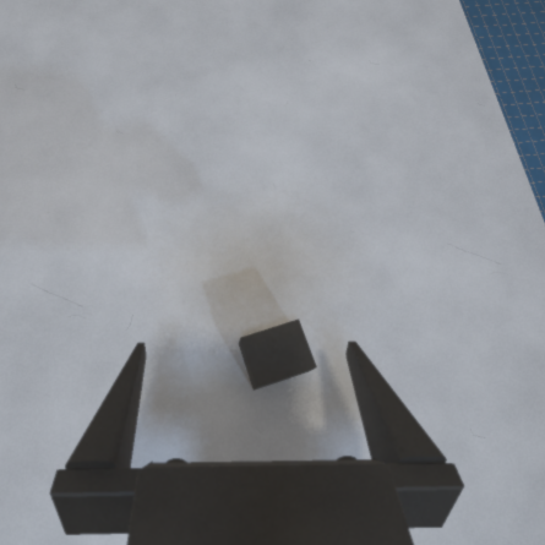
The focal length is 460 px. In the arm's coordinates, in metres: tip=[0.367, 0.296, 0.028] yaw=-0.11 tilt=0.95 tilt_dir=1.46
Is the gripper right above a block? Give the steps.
Block: pixel (276, 354)
Going straight down, the gripper lands at: (239, 367)
Error right in the image ≈ 0.013 m
Error up in the image ≈ 0.002 m
Image right, in the arm's axes = (cos(yaw), sin(yaw)) = (cos(-0.11), sin(-0.11)) = (0.994, -0.110)
Image up, in the arm's axes = (-sin(yaw), cos(yaw)) = (0.110, 0.994)
Move = error right × image right + error up × image up = 0.013 × (0.994, -0.110) + 0.002 × (0.110, 0.994) = (0.013, 0.001) m
New position = tip + move = (0.367, 0.296) + (0.013, 0.001) = (0.380, 0.297) m
Length of the move = √(0.013² + 0.001²) = 0.013 m
Lined up (within 0.02 m)? 0.013 < 0.02, so yes
